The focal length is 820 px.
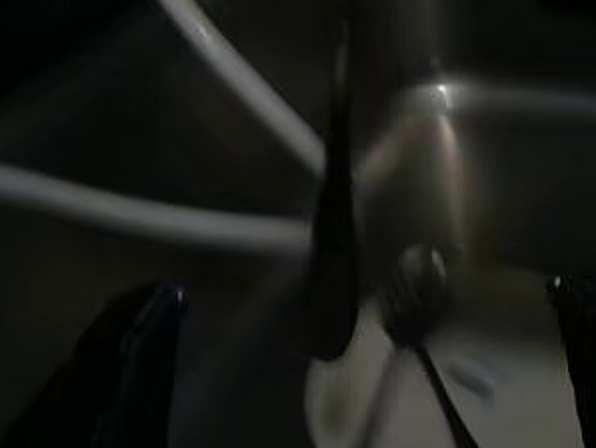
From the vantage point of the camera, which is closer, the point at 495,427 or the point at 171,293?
the point at 171,293

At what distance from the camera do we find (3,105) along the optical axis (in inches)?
14.44

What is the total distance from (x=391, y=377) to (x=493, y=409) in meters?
0.057

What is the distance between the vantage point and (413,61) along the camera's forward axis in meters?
0.579

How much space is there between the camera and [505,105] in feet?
1.933

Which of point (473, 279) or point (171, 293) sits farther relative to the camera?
point (473, 279)

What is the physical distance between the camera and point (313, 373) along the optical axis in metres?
0.463

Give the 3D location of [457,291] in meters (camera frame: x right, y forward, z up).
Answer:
(0.094, 0.489, -0.039)

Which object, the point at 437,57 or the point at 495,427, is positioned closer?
the point at 495,427

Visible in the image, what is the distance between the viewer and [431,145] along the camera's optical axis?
0.573 m

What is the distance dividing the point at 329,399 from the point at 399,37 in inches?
10.25

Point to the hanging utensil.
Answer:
(333, 211)

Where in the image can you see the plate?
[535, 421]

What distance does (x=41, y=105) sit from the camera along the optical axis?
0.367 meters

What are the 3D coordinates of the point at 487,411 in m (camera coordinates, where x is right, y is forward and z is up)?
(0.097, 0.426, -0.095)

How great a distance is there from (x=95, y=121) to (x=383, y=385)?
0.677 ft

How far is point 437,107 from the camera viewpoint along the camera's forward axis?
58.8cm

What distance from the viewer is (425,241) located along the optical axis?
0.526 meters

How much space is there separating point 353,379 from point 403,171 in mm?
163
